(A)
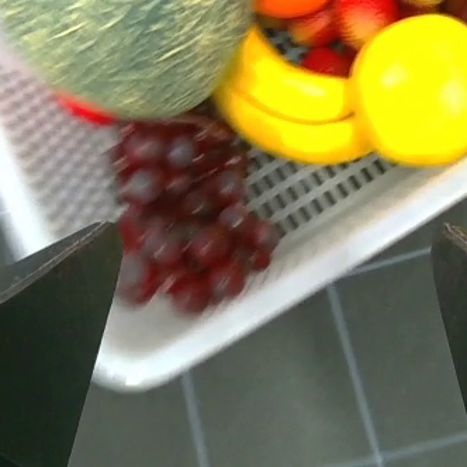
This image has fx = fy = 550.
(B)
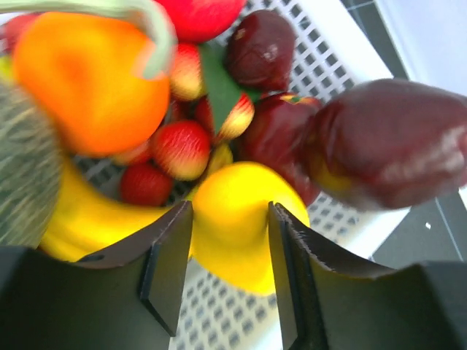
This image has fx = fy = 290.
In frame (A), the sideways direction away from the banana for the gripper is left.
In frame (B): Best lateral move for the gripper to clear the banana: right.
